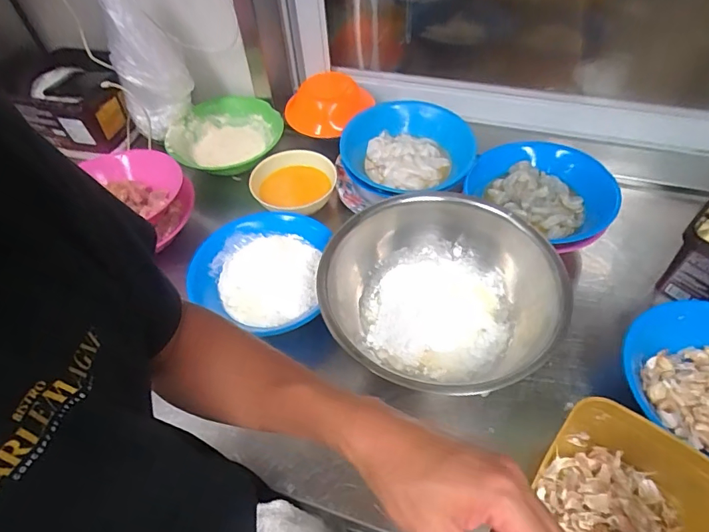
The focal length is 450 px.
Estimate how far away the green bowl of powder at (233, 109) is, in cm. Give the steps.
Endpoints: (166, 135), (281, 135)
Actual span ~ 21.9 cm
Span in the image = 281 - 166 = 115 px
Distance = focal length * actual span / span in the image = 450 * 21.9 / 115 = 85.7 cm
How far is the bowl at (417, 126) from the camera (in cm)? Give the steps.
Endpoints: (339, 148), (476, 148)
Actual span ~ 22.9 cm
Span in the image = 476 - 339 = 137 px
Distance = focal length * actual span / span in the image = 450 * 22.9 / 137 = 75.2 cm
